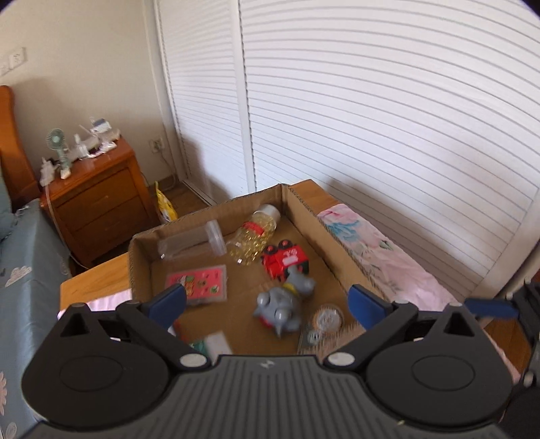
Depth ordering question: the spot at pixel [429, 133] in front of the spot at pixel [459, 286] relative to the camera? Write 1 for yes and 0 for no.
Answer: 1
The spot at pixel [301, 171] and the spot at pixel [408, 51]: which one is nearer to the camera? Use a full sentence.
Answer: Of the spot at pixel [301, 171] and the spot at pixel [408, 51], the camera is closer to the spot at pixel [408, 51].
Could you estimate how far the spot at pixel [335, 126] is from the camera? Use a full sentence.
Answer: The distance from the camera to the spot at pixel [335, 126] comes out to 503 mm.
